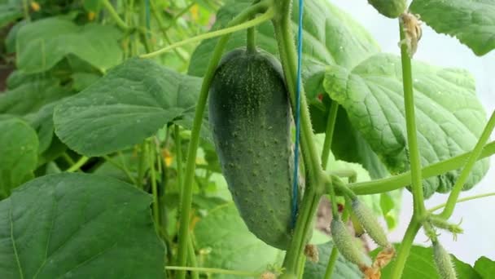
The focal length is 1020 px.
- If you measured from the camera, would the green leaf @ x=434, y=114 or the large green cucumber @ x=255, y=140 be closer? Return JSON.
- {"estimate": "large green cucumber"}
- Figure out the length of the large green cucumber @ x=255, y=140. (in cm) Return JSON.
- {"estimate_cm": 12.0}
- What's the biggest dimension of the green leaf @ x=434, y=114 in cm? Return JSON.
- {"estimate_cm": 13.5}
